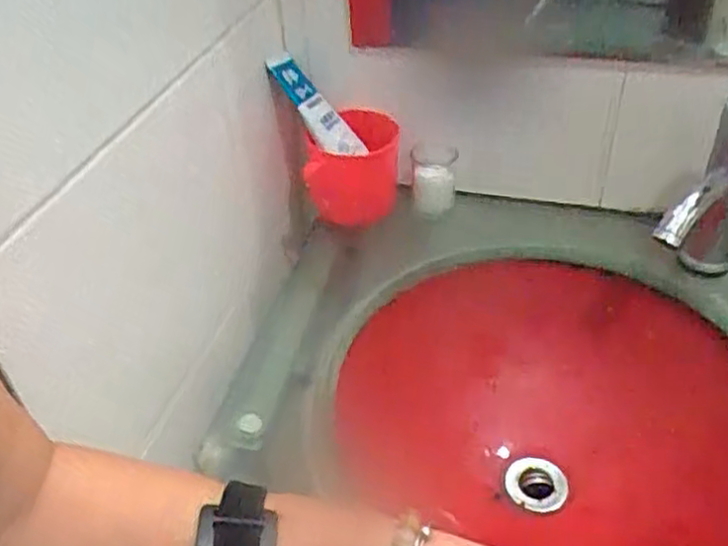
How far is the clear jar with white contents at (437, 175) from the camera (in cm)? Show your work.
Opposite edges: (434, 144), (434, 216)
Real size ≈ 8.0 cm
Size in the image = 216 - 144 = 72 px
Focal length ≈ 710 px
Depth = focal length * real size / size in the image = 710 * 8.0 / 72 = 78.9 cm
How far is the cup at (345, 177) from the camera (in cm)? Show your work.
Opposite edges: (353, 107), (353, 227)
Real size ≈ 13.3 cm
Size in the image = 227 - 107 = 120 px
Depth = focal length * real size / size in the image = 710 * 13.3 / 120 = 78.7 cm
